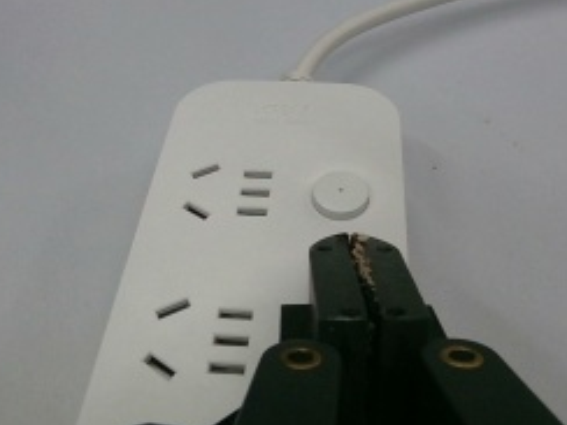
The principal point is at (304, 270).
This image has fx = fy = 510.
Along the camera axes (x forward, y left, z up), how far is the round button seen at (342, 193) from the camera in each direction? Give signed values in millimetres.
Answer: (125, -9, 19)
With the camera at the origin and axes x forward, y left, z up, what are the coordinates of the power strip in millimetres?
Answer: (132, 7, 25)
